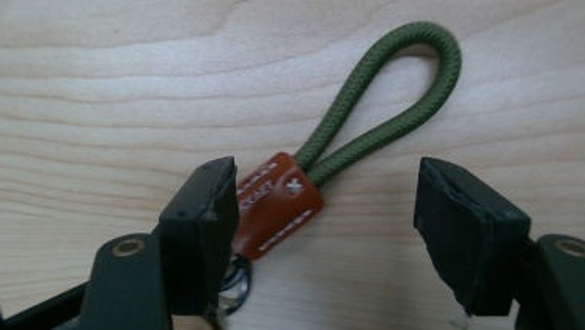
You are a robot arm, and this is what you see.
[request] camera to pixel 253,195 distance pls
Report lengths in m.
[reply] 0.115 m from the camera.
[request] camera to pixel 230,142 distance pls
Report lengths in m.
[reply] 0.127 m from the camera.
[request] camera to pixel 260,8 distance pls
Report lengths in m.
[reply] 0.124 m from the camera.
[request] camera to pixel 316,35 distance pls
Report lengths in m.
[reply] 0.122 m from the camera.
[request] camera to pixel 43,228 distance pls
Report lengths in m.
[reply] 0.138 m from the camera.
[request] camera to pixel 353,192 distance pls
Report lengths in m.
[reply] 0.122 m from the camera.
